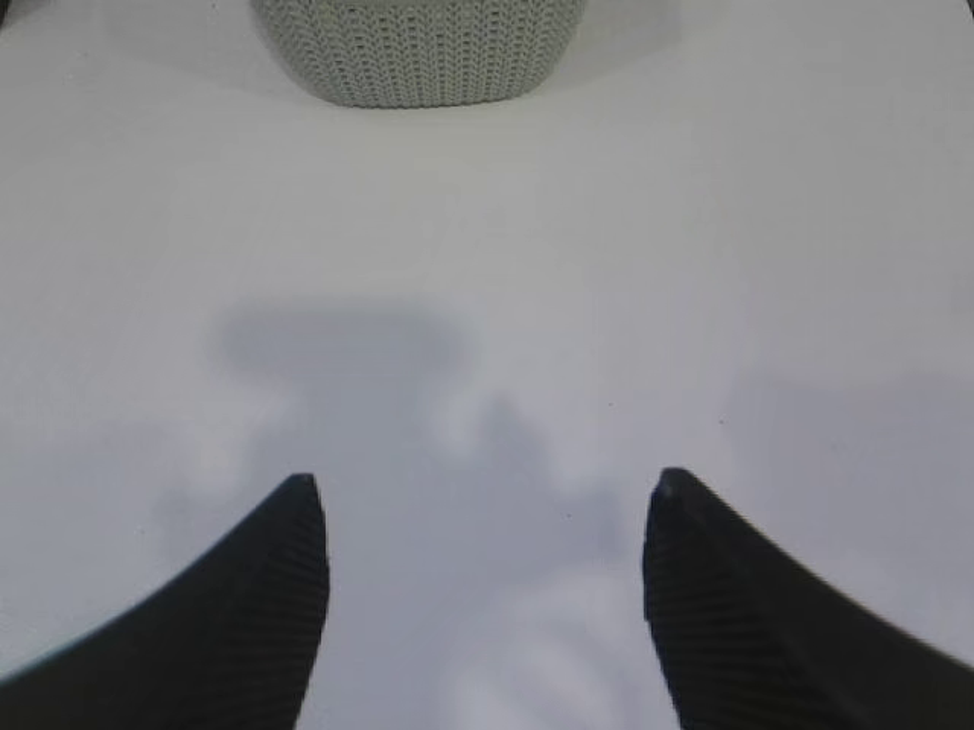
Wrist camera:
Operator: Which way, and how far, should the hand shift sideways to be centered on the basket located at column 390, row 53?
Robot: Left by 33 millimetres.
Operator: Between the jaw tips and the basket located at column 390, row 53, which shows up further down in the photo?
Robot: The jaw tips.
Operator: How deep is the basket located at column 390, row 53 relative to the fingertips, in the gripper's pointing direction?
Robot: 223 millimetres.
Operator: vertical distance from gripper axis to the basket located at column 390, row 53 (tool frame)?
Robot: Up by 52 millimetres.
